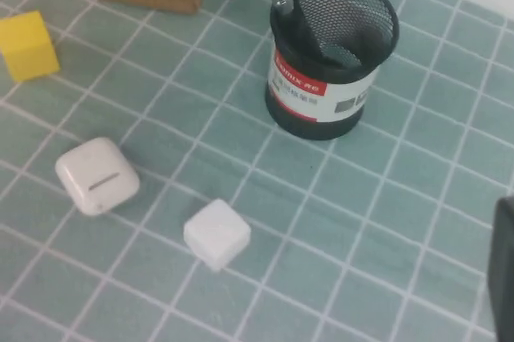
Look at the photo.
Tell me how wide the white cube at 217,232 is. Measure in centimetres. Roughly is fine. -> 4 centimetres
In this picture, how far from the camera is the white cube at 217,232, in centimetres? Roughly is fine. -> 45 centimetres
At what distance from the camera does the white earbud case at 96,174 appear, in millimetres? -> 448 millimetres
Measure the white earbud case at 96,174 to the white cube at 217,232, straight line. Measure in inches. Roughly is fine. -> 4 inches
